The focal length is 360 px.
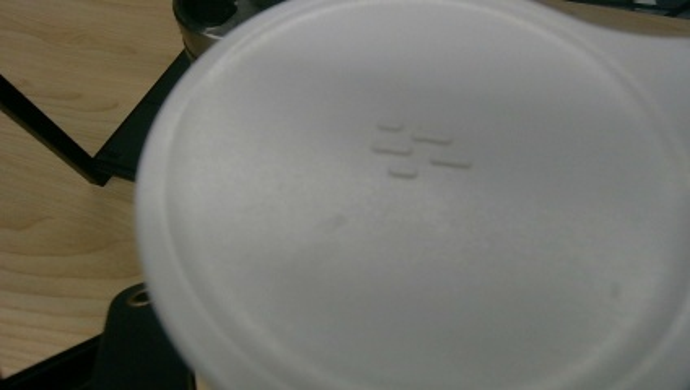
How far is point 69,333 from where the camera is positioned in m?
0.18

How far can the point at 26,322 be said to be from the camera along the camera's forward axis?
7.32 inches

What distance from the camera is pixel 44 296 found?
19.4 centimetres

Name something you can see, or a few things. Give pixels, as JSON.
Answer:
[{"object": "white plastic container", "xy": [422, 202]}]
